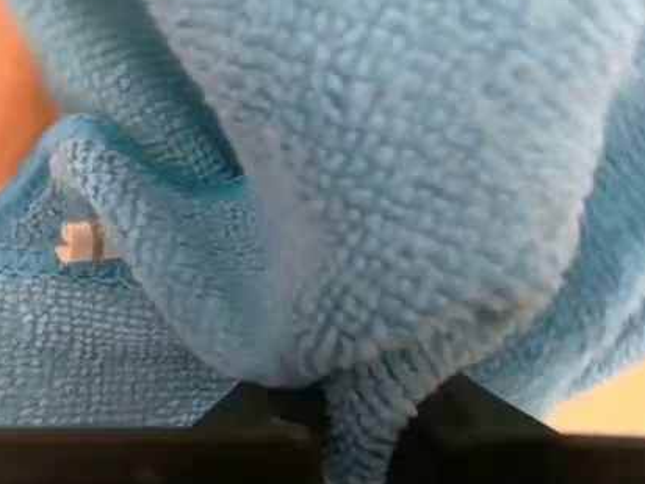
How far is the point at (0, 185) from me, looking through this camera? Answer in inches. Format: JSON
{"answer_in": 4.1}
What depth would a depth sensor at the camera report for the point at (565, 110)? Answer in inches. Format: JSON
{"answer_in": 2.7}
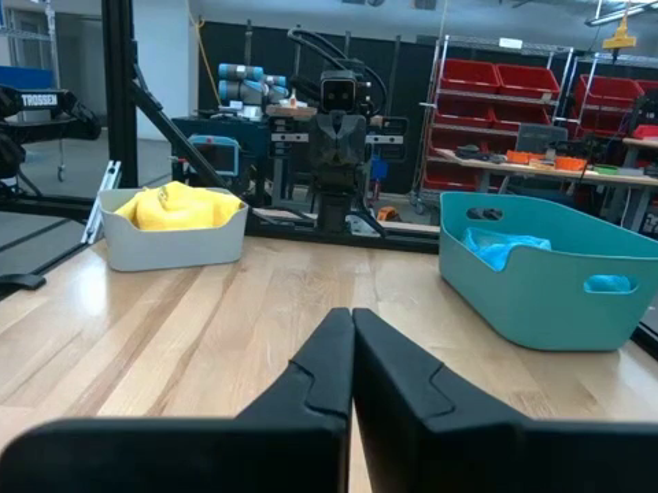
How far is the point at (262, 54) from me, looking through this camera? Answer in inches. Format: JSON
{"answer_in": 160.4}
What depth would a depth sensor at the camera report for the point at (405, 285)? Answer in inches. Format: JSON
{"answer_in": 24.4}
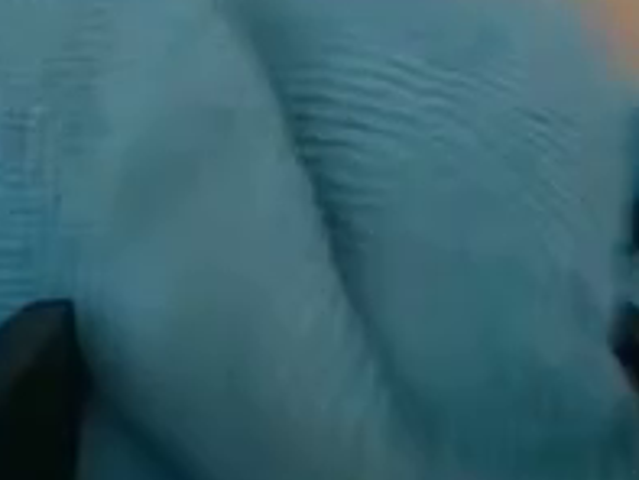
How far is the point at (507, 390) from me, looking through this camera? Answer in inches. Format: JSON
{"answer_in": 3.7}
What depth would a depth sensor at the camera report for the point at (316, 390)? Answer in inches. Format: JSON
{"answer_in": 3.7}
